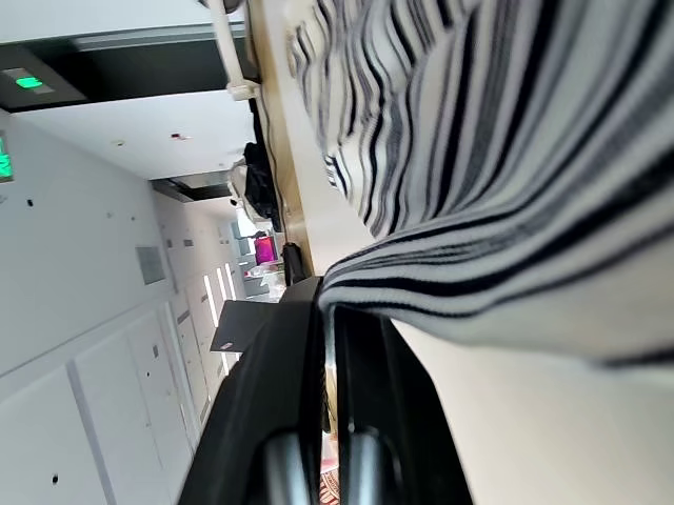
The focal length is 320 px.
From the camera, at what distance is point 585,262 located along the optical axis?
0.071m

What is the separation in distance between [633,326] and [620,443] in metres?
0.028

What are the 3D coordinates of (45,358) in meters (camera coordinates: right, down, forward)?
(-2.125, 0.644, 2.301)

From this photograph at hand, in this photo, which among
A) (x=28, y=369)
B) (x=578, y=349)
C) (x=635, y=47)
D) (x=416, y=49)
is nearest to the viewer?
(x=635, y=47)

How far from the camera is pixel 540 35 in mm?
70

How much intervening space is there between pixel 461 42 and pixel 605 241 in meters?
0.066

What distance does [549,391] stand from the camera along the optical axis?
0.285 ft

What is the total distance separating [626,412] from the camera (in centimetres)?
6.7

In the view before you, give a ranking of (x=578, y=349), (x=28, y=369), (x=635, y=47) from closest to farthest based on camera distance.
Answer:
1. (x=635, y=47)
2. (x=578, y=349)
3. (x=28, y=369)

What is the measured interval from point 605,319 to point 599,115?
42 millimetres

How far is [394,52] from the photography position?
0.121 metres

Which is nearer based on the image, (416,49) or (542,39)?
(542,39)

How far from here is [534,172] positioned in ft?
0.261

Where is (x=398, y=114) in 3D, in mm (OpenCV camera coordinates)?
(24, -62, 127)

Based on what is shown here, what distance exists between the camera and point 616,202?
6.3 cm

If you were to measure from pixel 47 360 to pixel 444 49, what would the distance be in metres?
3.183

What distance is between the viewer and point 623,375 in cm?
6.6

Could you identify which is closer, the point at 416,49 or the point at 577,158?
the point at 577,158

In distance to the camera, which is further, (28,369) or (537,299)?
(28,369)

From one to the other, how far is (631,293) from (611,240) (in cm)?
1.1

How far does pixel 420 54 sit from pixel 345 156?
7.7 cm

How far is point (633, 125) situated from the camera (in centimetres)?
5.7

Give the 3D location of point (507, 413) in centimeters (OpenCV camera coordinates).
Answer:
(5.6, 4.8, 10.6)
